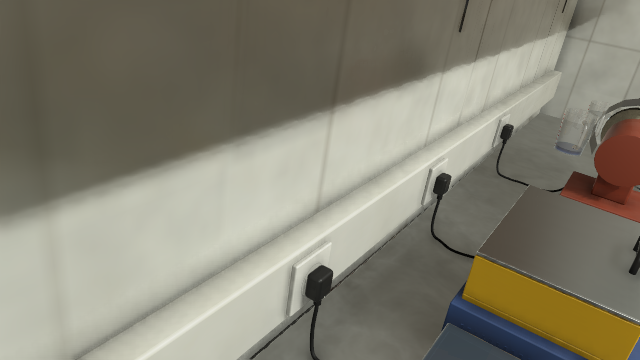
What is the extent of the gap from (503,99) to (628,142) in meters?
0.45

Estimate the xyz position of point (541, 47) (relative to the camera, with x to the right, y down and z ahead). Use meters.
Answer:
(0.772, -0.462, 1.737)

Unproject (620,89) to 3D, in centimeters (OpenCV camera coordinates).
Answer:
(122.0, -36.7, 202.3)

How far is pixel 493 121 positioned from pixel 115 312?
43.42 inches

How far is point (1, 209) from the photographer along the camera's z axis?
34.5cm

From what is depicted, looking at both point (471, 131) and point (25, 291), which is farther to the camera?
point (471, 131)

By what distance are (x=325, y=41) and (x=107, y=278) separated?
14.15 inches

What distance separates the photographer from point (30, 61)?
1.069 feet

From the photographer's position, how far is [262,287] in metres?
0.60

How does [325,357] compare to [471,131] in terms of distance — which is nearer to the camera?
[325,357]

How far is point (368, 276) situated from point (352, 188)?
7.79 inches

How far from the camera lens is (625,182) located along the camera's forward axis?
1141 mm

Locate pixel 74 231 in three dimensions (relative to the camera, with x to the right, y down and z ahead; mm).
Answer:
(-198, 41, 401)

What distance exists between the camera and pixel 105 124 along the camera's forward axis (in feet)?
1.28

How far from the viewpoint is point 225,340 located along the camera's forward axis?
1.868ft

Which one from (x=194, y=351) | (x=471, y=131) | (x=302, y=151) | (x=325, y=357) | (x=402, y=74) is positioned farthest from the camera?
(x=471, y=131)

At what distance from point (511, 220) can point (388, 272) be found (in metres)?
0.25

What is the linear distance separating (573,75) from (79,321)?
2.18m

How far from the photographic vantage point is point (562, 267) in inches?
27.96

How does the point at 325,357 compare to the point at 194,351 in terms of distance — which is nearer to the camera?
the point at 194,351

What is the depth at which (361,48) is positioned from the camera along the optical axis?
26.92 inches

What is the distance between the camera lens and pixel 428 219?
115.7 centimetres

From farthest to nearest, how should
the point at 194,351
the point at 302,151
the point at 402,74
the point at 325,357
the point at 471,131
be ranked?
the point at 471,131 > the point at 402,74 > the point at 325,357 > the point at 302,151 > the point at 194,351
